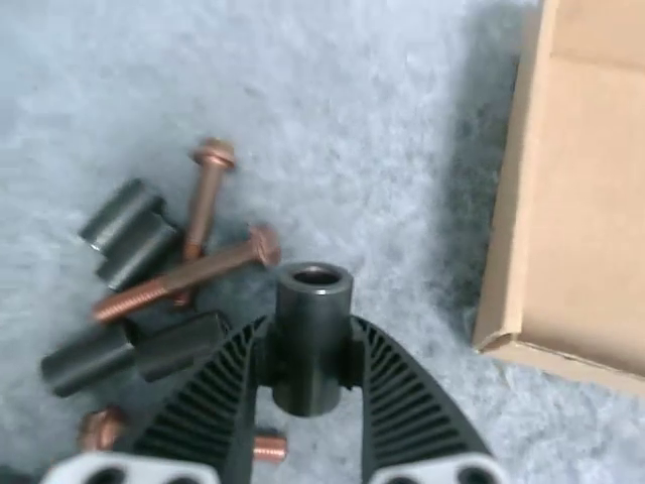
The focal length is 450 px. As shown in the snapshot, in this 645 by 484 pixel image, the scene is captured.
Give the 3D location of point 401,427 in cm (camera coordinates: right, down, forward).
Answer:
(1.3, 3.6, 8.8)

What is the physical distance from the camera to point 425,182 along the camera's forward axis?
201mm

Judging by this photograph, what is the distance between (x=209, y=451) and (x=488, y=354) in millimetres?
118

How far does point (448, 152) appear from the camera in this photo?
206 millimetres

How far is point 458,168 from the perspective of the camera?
0.665 feet

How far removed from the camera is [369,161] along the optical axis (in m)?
0.206

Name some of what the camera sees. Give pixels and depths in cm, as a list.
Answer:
- sleeve (312, 288): 10.9 cm

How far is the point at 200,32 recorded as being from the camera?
0.236 m

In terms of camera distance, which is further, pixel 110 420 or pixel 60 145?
pixel 60 145

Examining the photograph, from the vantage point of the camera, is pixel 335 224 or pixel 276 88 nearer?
pixel 335 224

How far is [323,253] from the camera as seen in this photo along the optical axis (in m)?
0.192

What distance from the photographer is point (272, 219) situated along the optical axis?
0.653 ft

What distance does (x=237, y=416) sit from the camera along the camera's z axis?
88 mm

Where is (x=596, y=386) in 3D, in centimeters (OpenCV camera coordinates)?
(9.8, 5.4, 17.0)

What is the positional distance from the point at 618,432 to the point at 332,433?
0.104m

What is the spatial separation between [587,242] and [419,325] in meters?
0.078

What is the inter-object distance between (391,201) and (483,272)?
0.160 ft

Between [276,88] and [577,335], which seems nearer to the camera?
[577,335]
